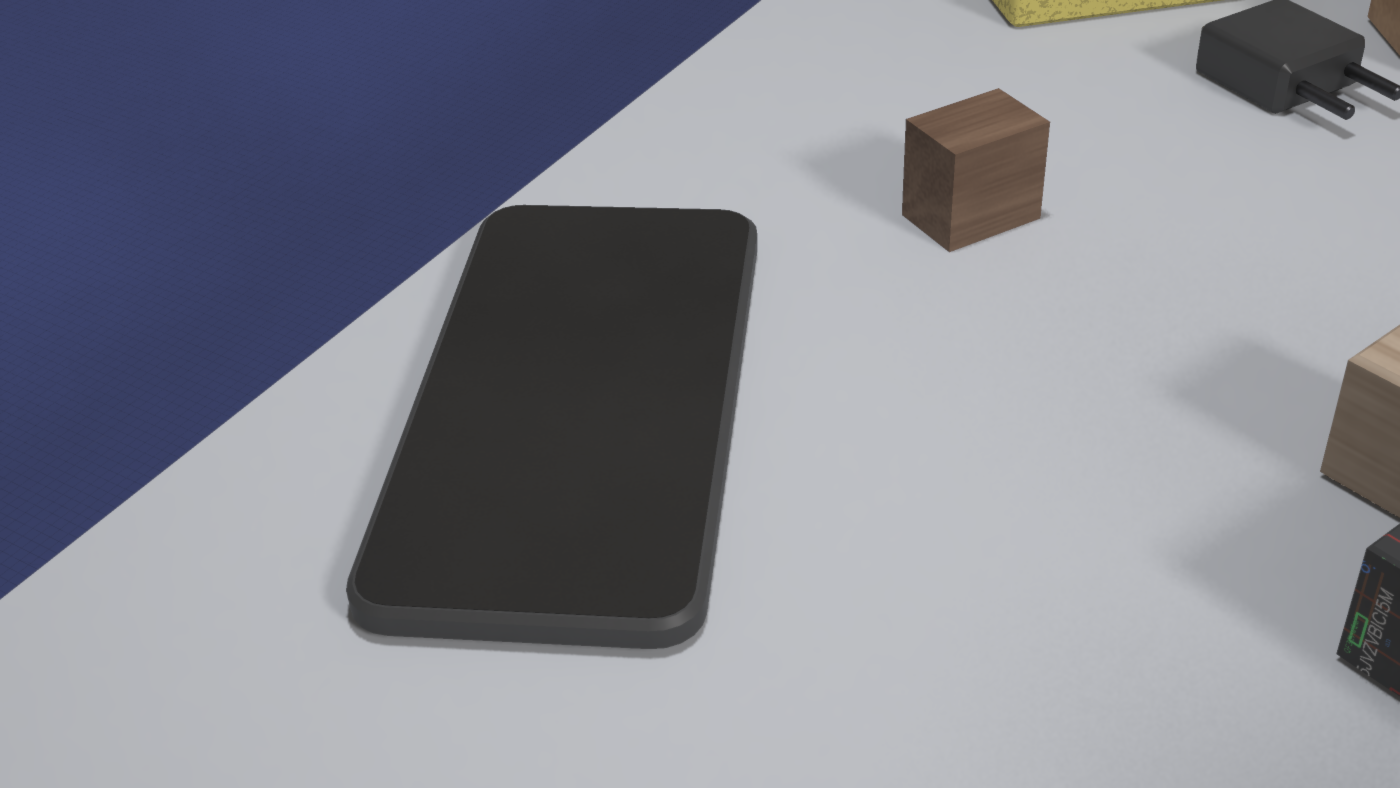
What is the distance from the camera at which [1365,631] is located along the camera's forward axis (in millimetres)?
312

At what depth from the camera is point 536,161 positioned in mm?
2104

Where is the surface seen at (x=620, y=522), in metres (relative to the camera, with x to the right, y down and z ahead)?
(-0.016, 0.026, 0.347)

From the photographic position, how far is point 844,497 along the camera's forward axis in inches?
14.26

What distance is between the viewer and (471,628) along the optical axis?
0.330 m

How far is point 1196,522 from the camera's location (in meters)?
0.352

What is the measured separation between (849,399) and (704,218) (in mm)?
74

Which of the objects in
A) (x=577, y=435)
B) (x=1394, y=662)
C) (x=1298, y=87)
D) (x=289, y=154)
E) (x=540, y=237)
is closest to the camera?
(x=1394, y=662)

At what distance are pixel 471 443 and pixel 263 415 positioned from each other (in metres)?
0.057

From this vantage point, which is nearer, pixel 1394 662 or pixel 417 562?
pixel 1394 662

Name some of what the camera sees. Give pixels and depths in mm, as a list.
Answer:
- block (974, 168): 421 mm
- phone (568, 435): 369 mm

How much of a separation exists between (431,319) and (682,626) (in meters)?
0.129

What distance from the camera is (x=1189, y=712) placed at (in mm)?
312

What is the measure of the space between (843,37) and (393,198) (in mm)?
1581

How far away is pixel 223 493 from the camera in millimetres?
371

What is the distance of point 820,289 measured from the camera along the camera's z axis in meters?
0.423

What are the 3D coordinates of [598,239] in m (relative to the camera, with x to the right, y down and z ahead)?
(-0.026, -0.039, 0.429)

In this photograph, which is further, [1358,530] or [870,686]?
[1358,530]
